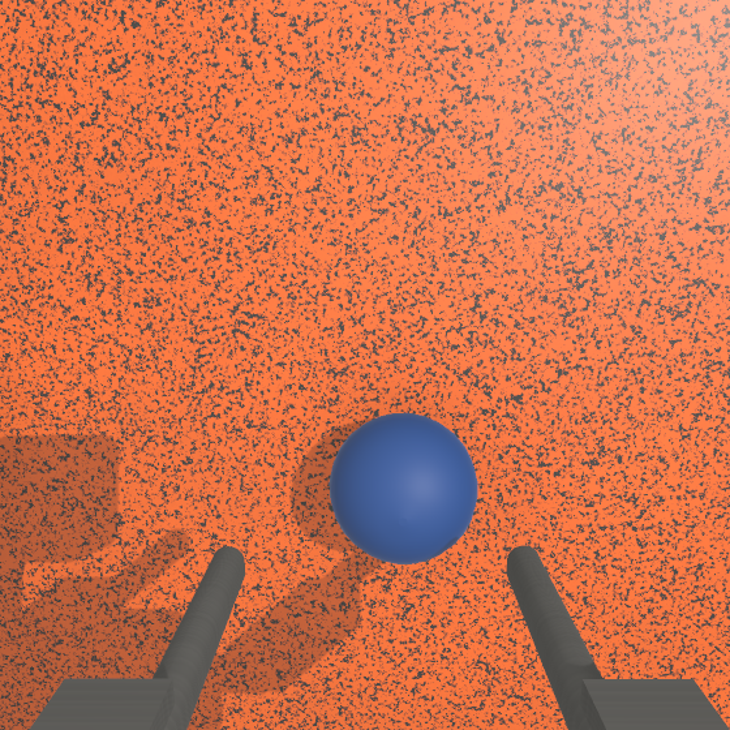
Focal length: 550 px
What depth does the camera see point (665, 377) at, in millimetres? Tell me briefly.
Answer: The range from the camera to point (665, 377) is 184 millimetres.
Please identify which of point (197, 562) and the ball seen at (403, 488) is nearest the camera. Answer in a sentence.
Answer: Comparing point (197, 562) and the ball seen at (403, 488), the smaller distance from the camera belongs to the ball seen at (403, 488).
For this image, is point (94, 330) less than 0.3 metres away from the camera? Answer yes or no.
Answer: Yes
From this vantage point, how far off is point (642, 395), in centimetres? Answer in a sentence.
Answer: In this image, the depth of point (642, 395) is roughly 18.6 centimetres.
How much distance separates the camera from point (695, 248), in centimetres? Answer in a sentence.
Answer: In this image, the depth of point (695, 248) is roughly 17.5 centimetres.
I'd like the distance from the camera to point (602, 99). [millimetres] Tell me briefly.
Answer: The z-distance from the camera to point (602, 99) is 168 millimetres.
